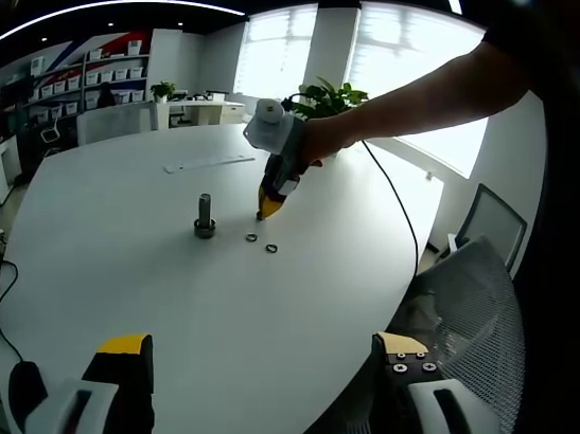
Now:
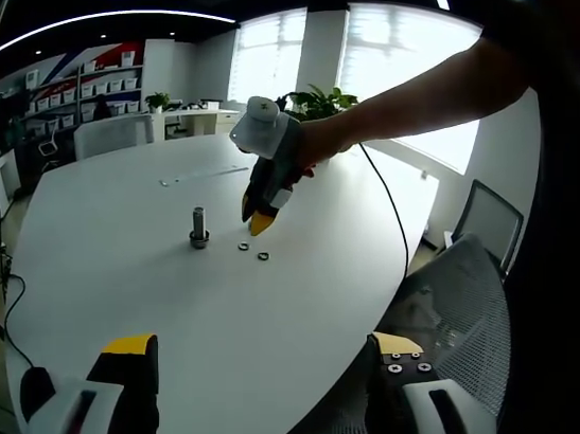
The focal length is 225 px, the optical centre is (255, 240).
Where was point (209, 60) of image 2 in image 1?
[216, 52]
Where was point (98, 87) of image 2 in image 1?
[103, 75]
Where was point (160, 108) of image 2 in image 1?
[165, 98]
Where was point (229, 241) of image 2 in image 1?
[236, 231]
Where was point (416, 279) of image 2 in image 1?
[421, 281]
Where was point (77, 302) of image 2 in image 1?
[73, 290]
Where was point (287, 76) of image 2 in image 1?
[295, 71]
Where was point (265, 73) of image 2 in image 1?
[272, 67]
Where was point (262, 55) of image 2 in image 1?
[270, 49]
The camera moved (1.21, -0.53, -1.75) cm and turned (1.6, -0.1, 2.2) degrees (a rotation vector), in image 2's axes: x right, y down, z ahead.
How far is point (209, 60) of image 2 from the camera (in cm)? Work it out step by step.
In image 1: (216, 52)
Lens distortion: too large to triangulate
Depth: about 367.8 cm
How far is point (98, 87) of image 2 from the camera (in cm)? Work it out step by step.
In image 1: (103, 75)
Lens distortion: too large to triangulate
Depth: about 270.7 cm
